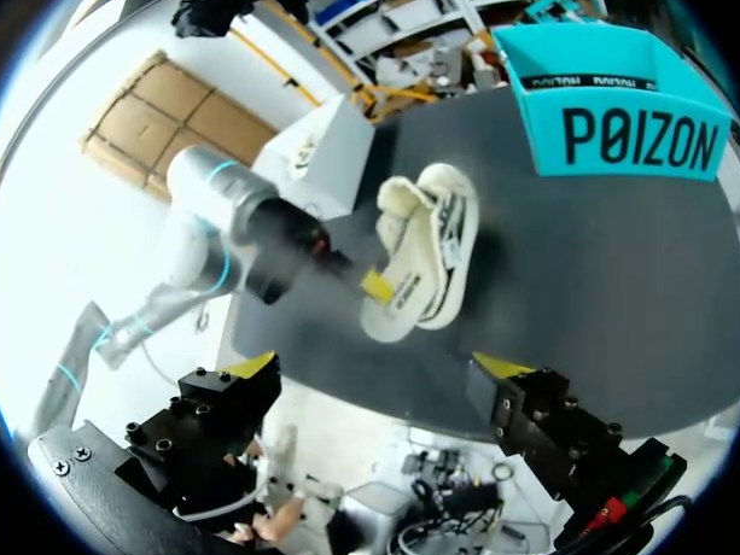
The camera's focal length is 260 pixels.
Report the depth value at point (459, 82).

120.1 centimeters

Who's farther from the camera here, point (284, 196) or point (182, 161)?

Point (284, 196)

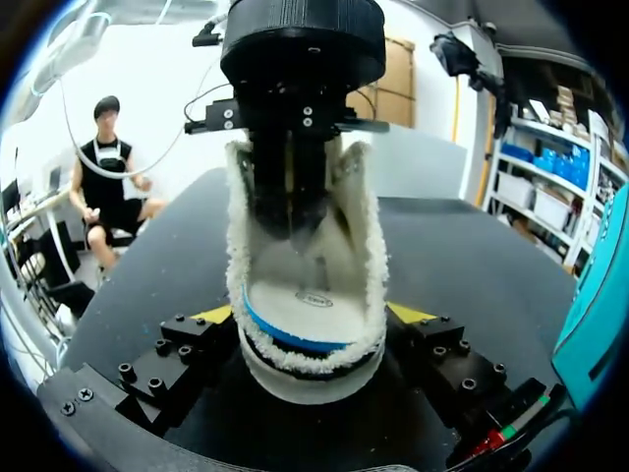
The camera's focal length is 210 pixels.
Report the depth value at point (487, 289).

14.8 centimeters

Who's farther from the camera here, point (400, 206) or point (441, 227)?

Point (400, 206)

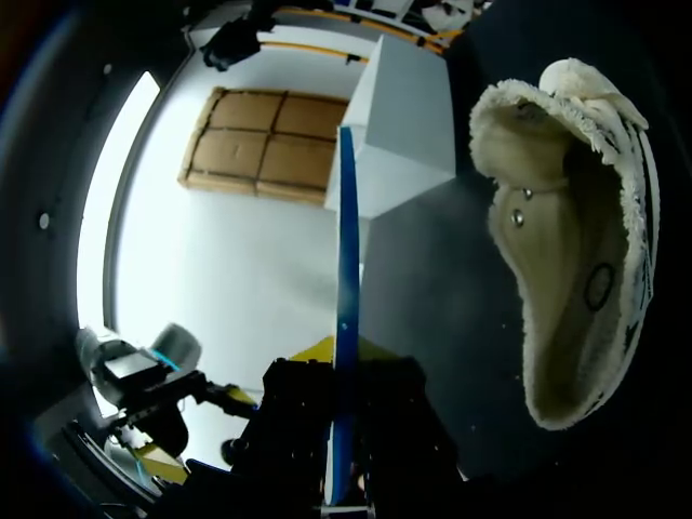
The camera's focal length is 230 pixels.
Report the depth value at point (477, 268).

22.8 centimeters

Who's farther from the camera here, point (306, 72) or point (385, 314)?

Point (306, 72)

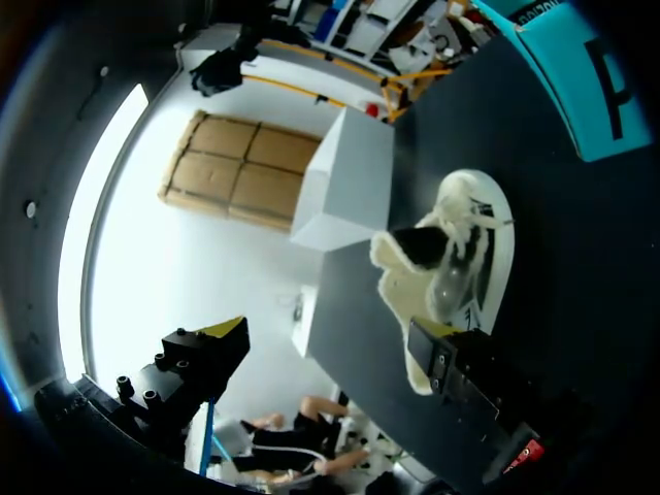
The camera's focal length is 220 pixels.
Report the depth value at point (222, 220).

147.0 centimeters

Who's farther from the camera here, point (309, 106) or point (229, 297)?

Point (309, 106)

